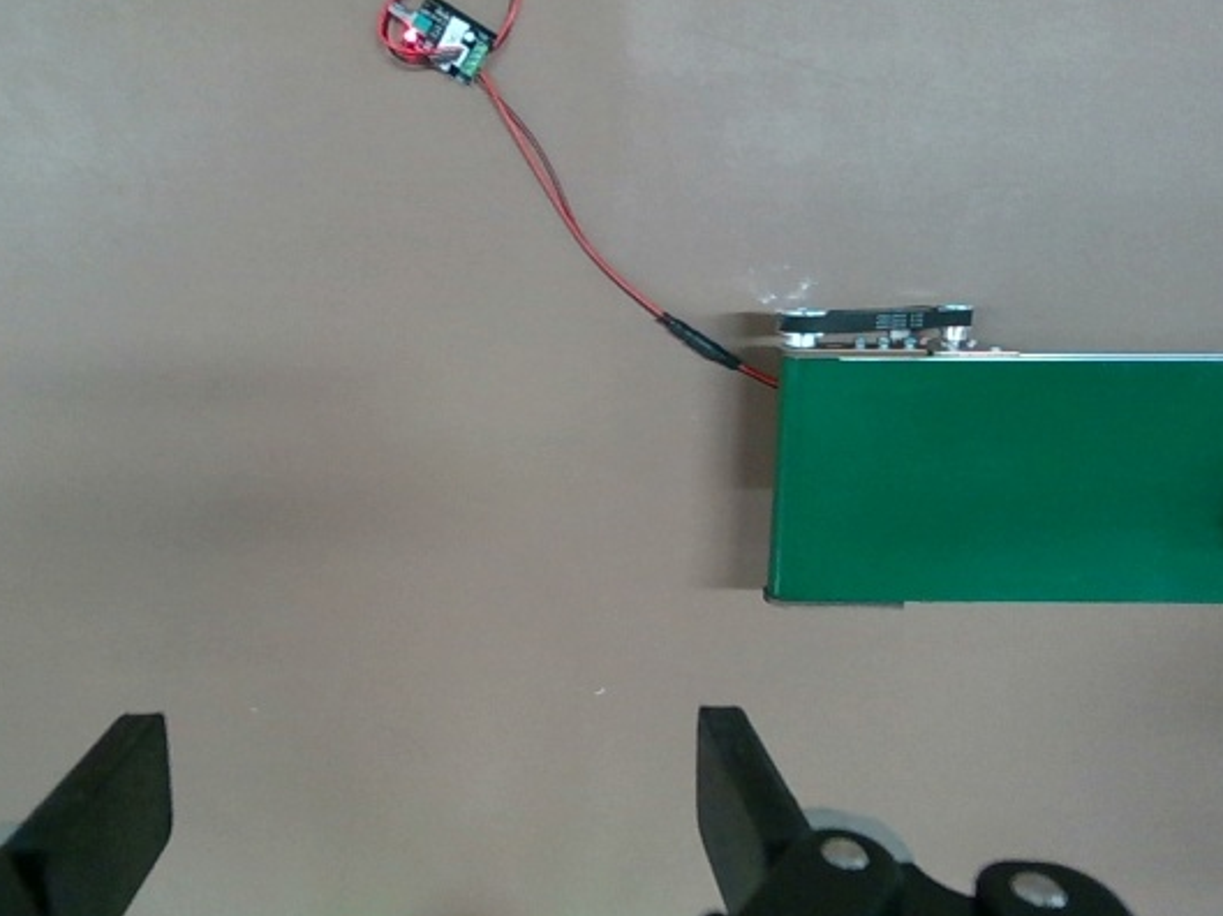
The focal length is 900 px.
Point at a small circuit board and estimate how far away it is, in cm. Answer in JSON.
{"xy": [454, 33], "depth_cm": 54.0}
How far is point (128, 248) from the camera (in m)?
0.585
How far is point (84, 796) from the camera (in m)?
0.121
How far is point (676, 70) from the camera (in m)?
0.550
